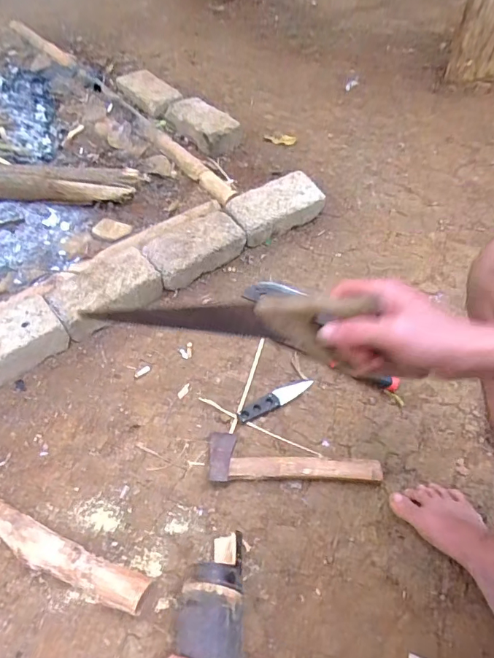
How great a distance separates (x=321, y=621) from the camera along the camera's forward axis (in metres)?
0.603

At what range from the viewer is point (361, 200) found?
111.9 cm

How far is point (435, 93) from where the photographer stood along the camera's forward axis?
1412 millimetres

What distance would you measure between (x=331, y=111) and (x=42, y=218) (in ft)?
2.958

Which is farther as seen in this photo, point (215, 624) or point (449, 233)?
point (449, 233)

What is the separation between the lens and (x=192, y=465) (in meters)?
0.736

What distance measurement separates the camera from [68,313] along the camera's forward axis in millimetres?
844

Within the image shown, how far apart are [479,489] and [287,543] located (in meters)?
0.309

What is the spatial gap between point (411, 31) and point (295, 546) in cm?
177.9

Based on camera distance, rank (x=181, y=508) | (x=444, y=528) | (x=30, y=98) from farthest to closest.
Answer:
1. (x=30, y=98)
2. (x=181, y=508)
3. (x=444, y=528)

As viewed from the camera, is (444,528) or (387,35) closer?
(444,528)

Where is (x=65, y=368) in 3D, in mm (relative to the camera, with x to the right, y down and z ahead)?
(-344, 74, 852)

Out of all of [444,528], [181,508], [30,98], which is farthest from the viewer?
[30,98]

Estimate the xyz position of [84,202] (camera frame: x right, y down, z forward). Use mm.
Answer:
(-385, -298, 1076)

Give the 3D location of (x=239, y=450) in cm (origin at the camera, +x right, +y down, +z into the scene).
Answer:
(-1.2, 20.2, 75.1)

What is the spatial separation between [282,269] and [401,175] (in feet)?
1.506

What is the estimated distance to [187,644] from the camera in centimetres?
52.4

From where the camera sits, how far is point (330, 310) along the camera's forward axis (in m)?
0.392

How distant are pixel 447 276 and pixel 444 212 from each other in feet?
0.670

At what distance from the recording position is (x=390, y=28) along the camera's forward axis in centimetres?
174.9

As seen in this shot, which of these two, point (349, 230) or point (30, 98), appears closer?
point (349, 230)

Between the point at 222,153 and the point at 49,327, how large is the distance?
673 millimetres

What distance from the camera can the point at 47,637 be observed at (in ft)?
1.962
